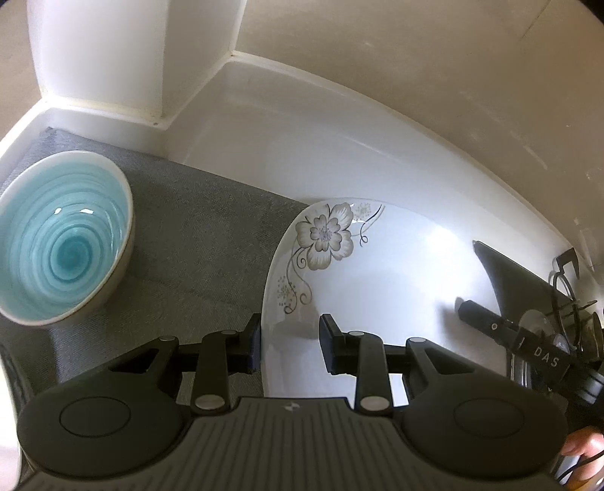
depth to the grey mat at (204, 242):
218 millimetres.
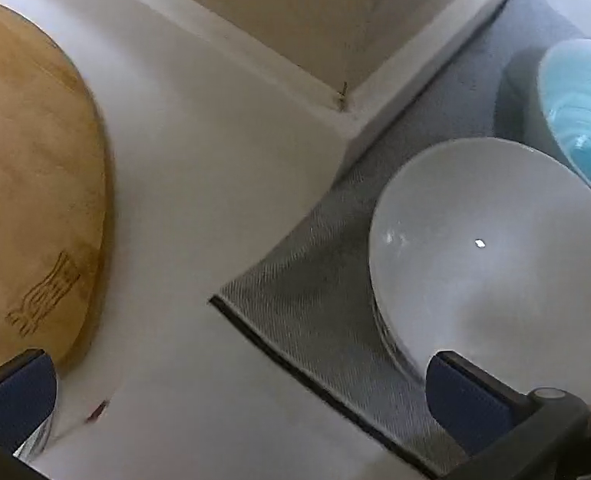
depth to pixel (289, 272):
246 millimetres.
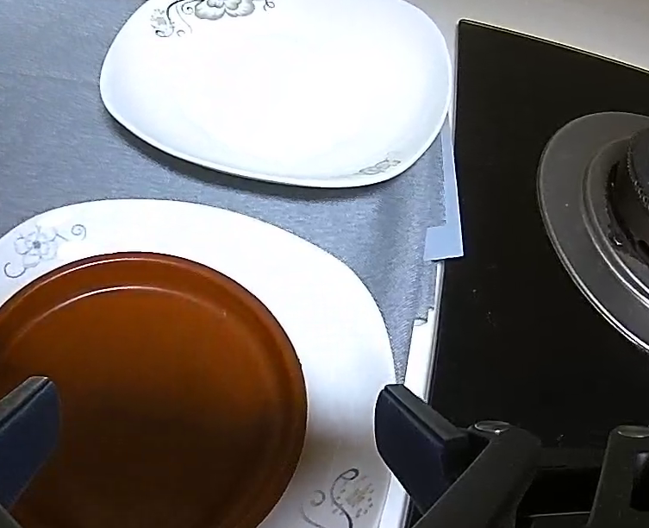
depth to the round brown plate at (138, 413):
260 millimetres.
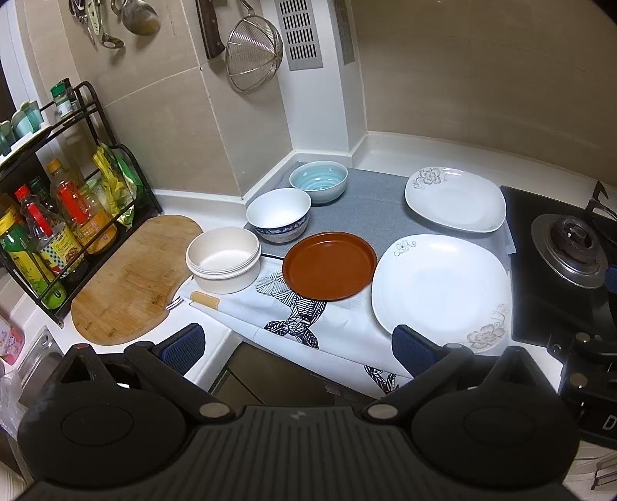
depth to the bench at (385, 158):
693 millimetres.
